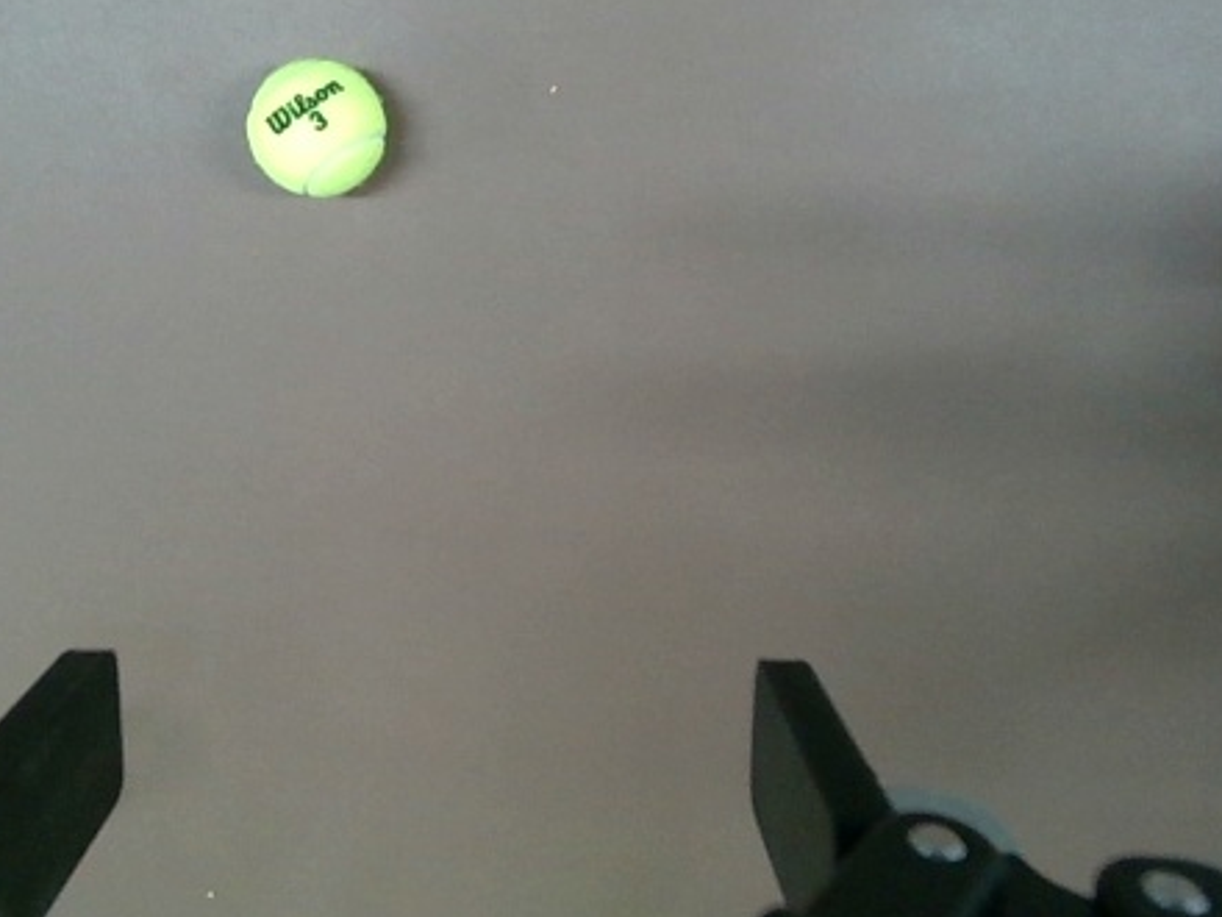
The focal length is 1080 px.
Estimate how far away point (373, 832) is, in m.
0.650
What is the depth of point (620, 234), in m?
0.584
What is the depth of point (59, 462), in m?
0.608
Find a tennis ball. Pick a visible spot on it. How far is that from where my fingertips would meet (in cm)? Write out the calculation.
Where the fingertips would meet: pixel (438, 719), depth ≈ 16.4 cm
Tennis ball: pixel (315, 126), depth ≈ 51.9 cm
Forward = object depth - fingertip depth = 51.9 - 16.4 = 35.5 cm
Right of the fingertips ≈ -8.2 cm
Down from the fingertips ≈ -15.2 cm
Total distance = √(forward² + right² + down²) = √(35.5² + (-8.2)² + (-15.2)²) = 39.5 cm
